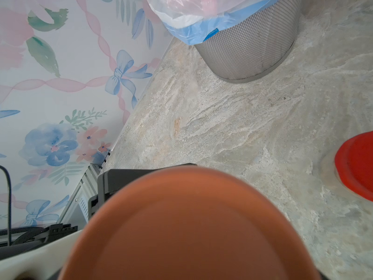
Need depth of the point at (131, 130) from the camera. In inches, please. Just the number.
21.9
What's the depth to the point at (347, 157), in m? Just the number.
0.162
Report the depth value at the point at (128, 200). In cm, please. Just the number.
6.2
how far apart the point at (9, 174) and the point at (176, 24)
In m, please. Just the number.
0.606
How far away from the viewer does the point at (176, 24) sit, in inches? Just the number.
9.2
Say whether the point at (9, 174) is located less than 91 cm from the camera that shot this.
Yep.
